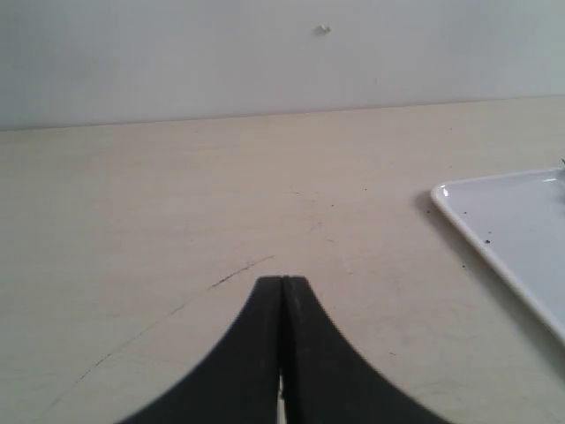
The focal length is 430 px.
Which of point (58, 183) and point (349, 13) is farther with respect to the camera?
point (349, 13)

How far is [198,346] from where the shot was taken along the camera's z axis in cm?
32.1

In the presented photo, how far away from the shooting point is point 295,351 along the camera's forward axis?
8.2cm

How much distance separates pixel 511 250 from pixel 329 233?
0.542ft

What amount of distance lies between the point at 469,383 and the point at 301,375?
27.0 centimetres

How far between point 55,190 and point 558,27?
737mm

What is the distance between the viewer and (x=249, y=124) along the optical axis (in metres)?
0.655

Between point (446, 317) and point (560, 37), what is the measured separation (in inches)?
21.88

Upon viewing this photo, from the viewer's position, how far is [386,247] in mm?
407

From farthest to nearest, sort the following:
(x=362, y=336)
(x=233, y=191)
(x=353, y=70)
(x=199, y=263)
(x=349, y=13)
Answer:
(x=353, y=70), (x=349, y=13), (x=233, y=191), (x=199, y=263), (x=362, y=336)

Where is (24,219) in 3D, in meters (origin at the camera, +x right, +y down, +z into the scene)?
(-0.269, 0.029, 0.461)

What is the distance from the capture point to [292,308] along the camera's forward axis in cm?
9.5

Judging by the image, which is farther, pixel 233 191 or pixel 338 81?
pixel 338 81

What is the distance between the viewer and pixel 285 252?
406 millimetres

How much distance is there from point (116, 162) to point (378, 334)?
0.396 m

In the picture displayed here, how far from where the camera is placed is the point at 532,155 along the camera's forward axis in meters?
0.550

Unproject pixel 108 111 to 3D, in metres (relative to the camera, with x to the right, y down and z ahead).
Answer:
(-0.258, -0.121, 0.655)

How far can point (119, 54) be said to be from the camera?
0.607 m

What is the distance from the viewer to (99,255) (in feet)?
1.344

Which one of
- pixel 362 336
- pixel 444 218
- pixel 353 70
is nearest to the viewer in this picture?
pixel 362 336

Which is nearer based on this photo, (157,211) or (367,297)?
(367,297)

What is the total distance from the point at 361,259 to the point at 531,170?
0.883 ft

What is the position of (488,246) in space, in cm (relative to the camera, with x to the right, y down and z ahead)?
(19.2, 5.0, 40.5)
